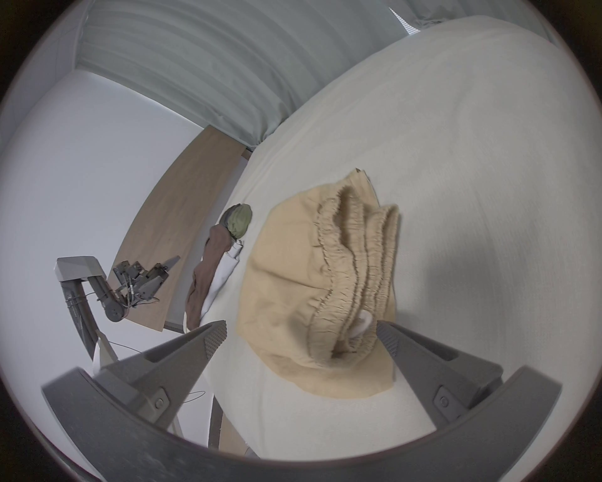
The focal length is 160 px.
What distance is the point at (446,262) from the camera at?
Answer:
Measured from the camera, the point at (446,262) is 0.100 meters away.
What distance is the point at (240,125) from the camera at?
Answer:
Measured from the camera, the point at (240,125) is 1.102 meters away.
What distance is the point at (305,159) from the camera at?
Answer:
Measured from the camera, the point at (305,159) is 0.388 meters away.
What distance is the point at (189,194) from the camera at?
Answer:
Measured from the camera, the point at (189,194) is 0.919 meters away.
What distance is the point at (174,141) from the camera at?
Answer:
Measured from the camera, the point at (174,141) is 0.911 meters away.
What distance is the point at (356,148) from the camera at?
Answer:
Measured from the camera, the point at (356,148) is 0.249 meters away.
